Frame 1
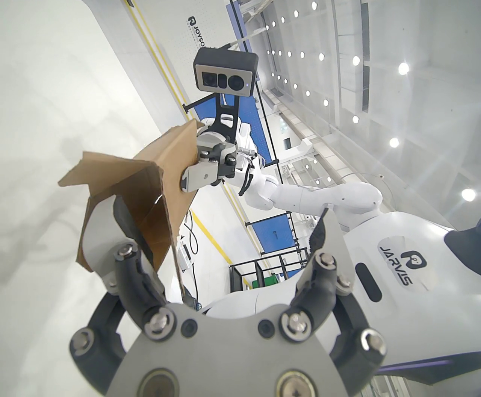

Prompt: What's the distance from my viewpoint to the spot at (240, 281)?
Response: 9 ft.

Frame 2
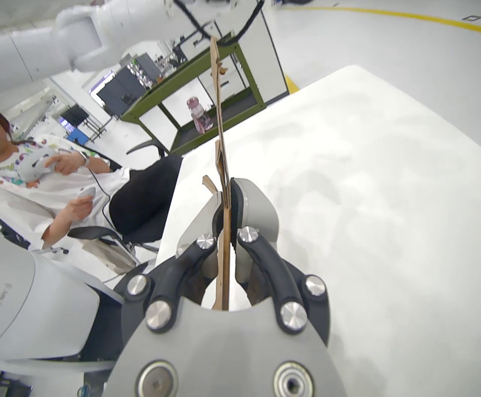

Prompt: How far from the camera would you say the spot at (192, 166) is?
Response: 2 ft.

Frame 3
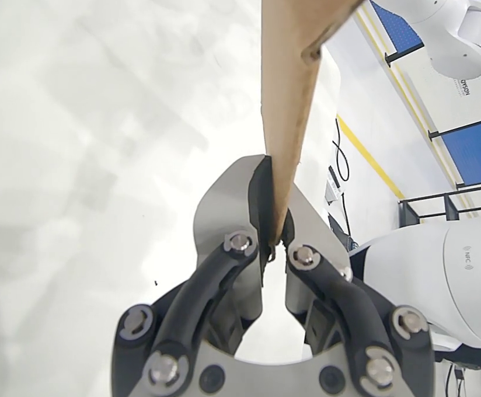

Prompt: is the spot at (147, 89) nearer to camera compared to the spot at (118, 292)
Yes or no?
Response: No.

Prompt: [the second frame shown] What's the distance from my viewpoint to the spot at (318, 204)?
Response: 1 ft.

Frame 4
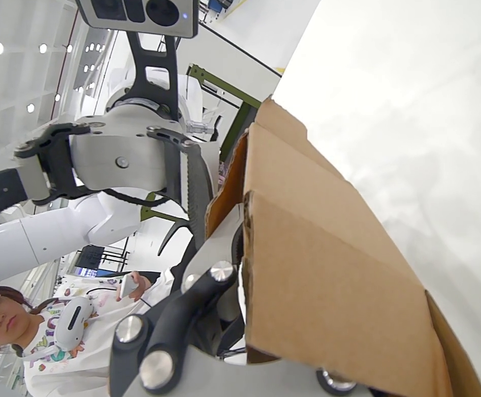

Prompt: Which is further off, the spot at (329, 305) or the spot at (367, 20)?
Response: The spot at (367, 20).

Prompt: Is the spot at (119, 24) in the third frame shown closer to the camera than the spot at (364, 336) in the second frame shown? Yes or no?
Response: No.

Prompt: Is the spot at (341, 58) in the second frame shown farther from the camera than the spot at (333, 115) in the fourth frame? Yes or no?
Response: Yes.

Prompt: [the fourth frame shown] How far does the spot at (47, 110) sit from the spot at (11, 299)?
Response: 22 ft.

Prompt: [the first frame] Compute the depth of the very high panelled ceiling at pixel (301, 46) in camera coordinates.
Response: 15 ft.

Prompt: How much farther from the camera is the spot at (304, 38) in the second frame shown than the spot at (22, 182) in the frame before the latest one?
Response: 7 ft.

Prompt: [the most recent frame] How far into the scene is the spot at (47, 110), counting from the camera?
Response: 19 ft.

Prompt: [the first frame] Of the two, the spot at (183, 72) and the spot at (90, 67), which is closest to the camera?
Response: The spot at (90, 67).

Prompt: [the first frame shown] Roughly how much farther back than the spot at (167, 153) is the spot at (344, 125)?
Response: 14 ft.

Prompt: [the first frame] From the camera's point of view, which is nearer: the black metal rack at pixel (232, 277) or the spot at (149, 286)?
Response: The spot at (149, 286).

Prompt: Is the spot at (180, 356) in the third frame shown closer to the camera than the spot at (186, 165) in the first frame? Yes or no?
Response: Yes.

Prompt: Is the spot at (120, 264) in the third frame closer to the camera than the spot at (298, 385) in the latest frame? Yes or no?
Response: No.

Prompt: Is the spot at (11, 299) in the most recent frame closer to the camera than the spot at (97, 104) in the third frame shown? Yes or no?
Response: No.

